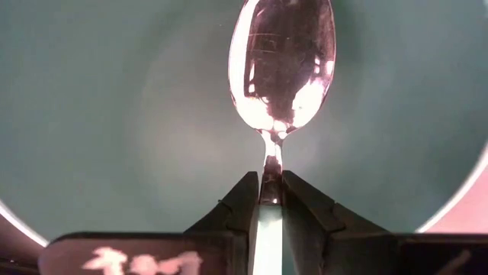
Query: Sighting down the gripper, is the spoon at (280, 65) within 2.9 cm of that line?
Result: no
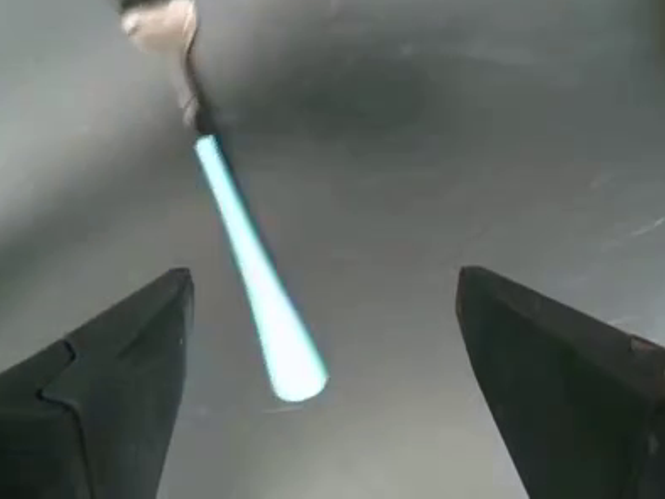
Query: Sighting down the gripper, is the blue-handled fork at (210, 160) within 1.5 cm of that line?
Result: no
